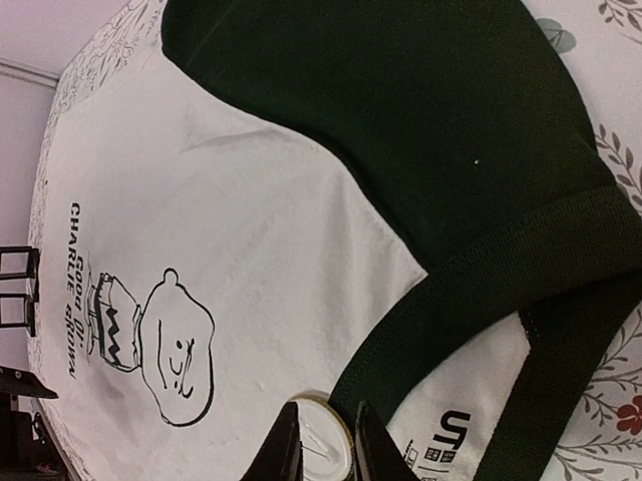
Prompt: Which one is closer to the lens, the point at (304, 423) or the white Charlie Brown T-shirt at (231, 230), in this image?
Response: The point at (304, 423).

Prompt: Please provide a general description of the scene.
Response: A white garment with a printed cartoon character and lettering lies on a pale fabric patterned with leaves, alongside a dark green cloth. A round, pale object rests near the dark gripper fingers at the lower edge of the view. Further dark parts are visible along the left edge.

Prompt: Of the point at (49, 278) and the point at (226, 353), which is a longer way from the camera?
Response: The point at (49, 278).

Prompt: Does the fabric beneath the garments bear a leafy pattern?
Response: Yes, the fabric beneath the garments is printed with leafy sprigs.

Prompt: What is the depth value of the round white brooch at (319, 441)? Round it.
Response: 13 cm.

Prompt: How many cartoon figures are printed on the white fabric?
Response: One cartoon figure.

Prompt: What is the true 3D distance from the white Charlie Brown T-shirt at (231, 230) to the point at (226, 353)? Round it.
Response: 6 cm.

